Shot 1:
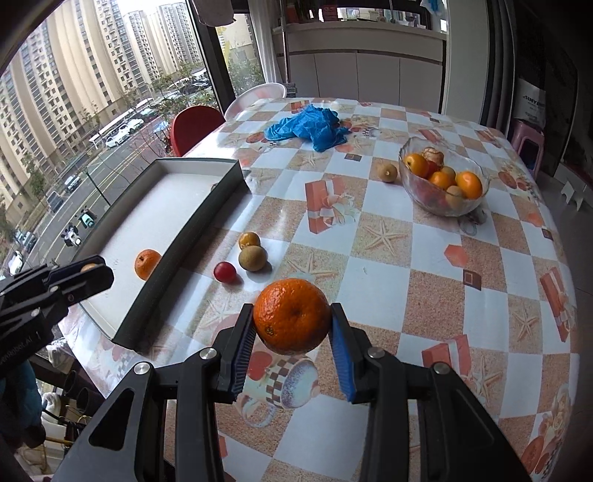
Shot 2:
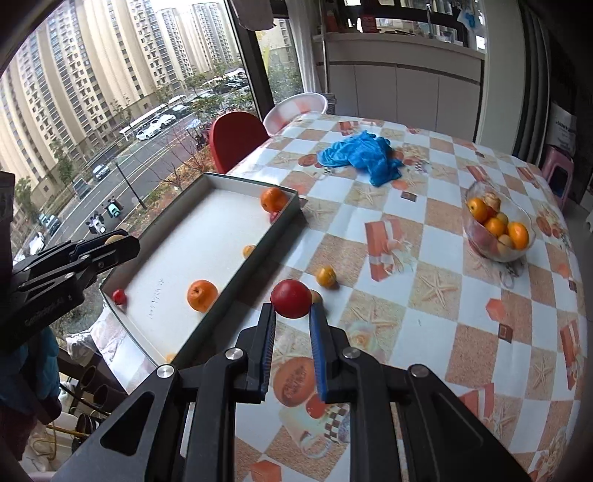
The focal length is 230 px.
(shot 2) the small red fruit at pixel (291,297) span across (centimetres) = 2.2
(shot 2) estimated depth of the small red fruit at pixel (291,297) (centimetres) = 11.6
